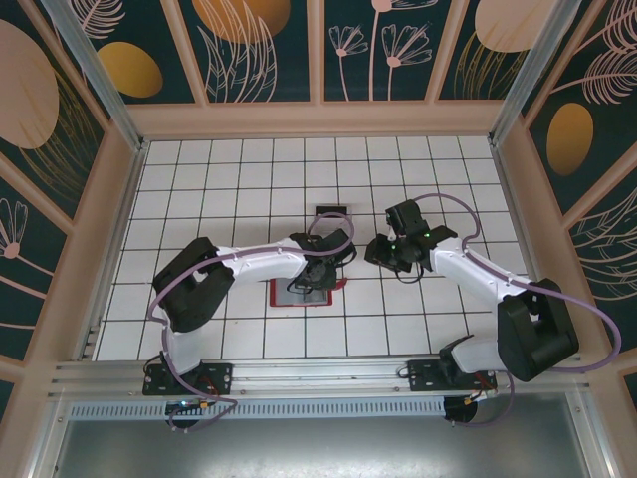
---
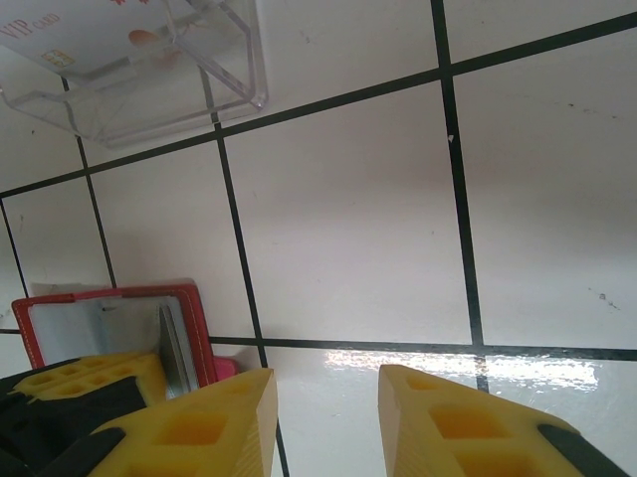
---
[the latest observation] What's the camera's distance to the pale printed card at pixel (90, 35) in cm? 15.5 centimetres.
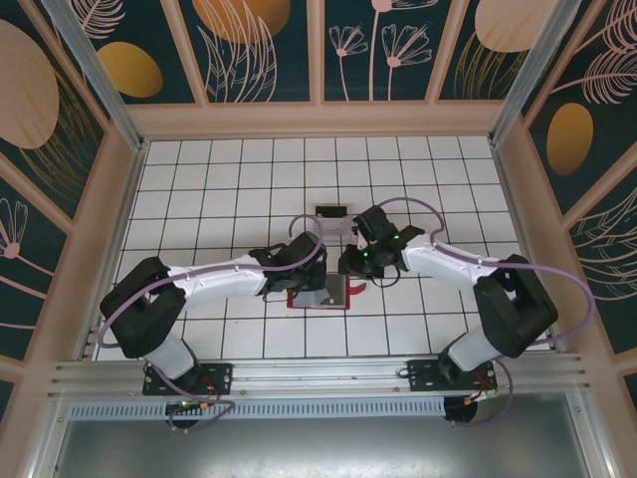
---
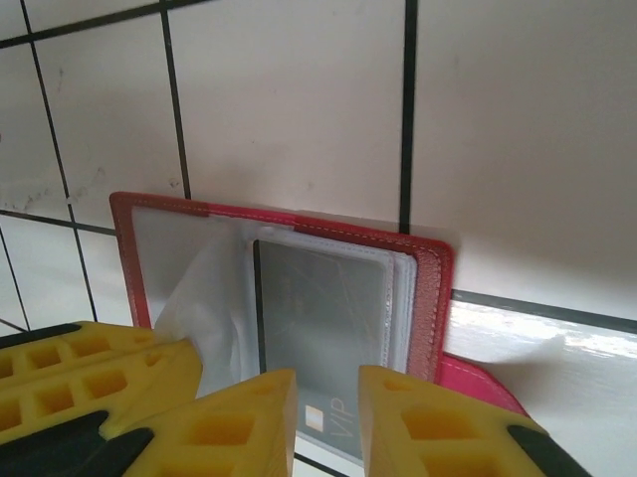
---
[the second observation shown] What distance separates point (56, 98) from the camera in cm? 22.2 centimetres.
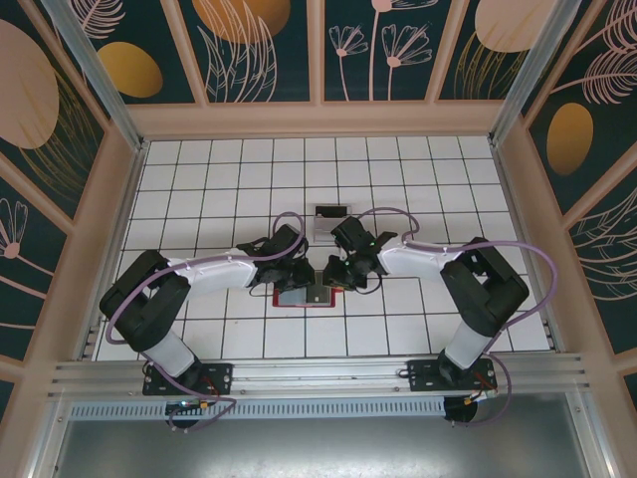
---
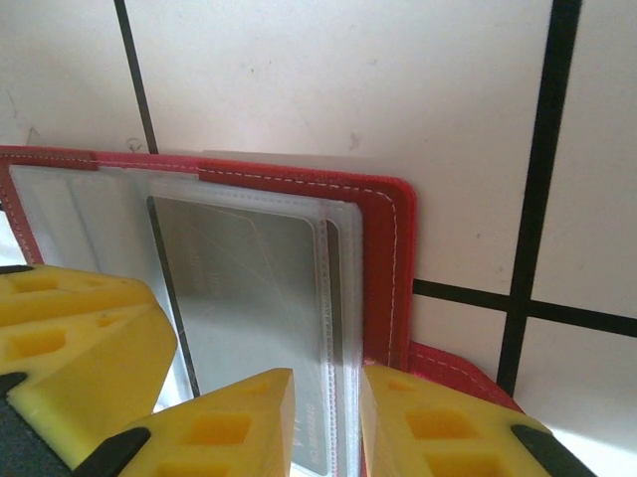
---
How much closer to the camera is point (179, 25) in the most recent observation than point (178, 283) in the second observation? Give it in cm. 11.5 centimetres.
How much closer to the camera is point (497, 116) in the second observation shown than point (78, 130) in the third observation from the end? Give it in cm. 7.4 centimetres.
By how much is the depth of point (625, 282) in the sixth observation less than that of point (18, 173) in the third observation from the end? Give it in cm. 17.7 centimetres.
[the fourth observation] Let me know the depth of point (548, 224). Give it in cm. 10.8 centimetres.
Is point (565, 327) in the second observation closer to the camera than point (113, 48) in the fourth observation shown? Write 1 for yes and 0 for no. 1
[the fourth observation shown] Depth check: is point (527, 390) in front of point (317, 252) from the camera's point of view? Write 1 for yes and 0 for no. 1
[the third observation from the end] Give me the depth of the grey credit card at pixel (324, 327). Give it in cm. 15.8 centimetres.
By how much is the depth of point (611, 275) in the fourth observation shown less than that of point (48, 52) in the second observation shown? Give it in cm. 6.2 centimetres.
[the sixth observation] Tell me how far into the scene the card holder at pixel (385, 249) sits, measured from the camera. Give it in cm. 8.7 centimetres.
